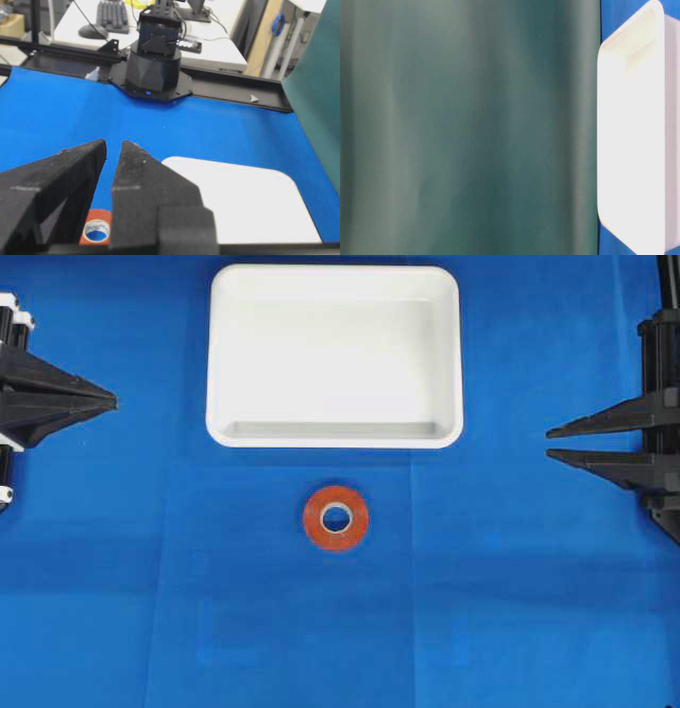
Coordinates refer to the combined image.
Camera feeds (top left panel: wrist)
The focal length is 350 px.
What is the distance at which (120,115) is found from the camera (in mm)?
703

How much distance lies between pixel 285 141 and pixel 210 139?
168 millimetres

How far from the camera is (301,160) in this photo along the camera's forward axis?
0.672 metres

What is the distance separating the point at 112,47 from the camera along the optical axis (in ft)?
3.080

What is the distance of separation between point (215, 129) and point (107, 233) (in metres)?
0.356

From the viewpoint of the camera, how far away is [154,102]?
2.523 feet

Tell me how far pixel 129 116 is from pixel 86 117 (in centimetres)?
8.6

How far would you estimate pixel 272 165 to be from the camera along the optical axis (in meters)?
0.645

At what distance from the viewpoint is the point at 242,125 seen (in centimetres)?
75.1

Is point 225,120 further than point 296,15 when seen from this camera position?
No

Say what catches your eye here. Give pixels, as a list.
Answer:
- tape [101, 215]

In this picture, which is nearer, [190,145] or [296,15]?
[190,145]

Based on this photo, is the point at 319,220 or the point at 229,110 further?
the point at 229,110

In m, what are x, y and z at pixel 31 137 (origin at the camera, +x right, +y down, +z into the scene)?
(-0.236, 0.008, 0.595)

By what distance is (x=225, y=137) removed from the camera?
69.9 cm

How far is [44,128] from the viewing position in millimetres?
621

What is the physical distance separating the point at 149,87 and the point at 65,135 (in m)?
0.234

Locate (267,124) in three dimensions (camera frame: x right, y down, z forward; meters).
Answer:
(0.220, -0.016, 0.768)
